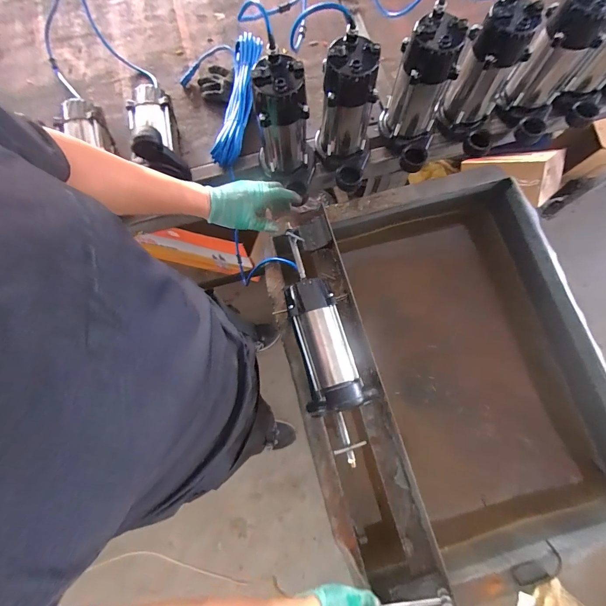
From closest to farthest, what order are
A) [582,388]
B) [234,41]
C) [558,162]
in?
1. [582,388]
2. [234,41]
3. [558,162]

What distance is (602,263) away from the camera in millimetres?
1497

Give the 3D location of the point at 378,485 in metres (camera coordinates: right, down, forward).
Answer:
(0.200, 0.481, 0.878)

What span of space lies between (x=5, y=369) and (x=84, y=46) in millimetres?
1018

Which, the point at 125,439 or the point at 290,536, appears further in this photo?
the point at 290,536

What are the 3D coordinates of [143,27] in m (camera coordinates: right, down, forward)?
(-0.404, -0.700, 0.847)

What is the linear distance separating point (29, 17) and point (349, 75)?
0.918 m

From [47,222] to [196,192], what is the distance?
33.1cm

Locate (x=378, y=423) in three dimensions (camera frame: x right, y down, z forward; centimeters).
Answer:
(14.1, 22.5, 62.2)

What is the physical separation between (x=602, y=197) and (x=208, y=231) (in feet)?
5.508

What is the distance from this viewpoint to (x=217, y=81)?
0.782 meters

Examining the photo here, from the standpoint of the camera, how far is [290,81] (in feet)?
1.742

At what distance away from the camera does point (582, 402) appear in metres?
0.694

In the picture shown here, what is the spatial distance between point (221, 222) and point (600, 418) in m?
0.829

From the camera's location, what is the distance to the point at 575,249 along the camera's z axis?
1509 millimetres

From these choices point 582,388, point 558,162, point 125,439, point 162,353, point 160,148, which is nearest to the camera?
point 125,439

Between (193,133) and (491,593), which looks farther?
(193,133)

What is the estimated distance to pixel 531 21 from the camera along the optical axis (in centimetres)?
54.0

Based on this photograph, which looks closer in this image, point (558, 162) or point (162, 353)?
point (162, 353)

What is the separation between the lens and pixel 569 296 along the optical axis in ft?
2.307

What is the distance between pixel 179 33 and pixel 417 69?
2.072ft

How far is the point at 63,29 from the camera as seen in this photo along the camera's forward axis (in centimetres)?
84.7

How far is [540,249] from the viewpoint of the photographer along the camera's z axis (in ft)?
2.384
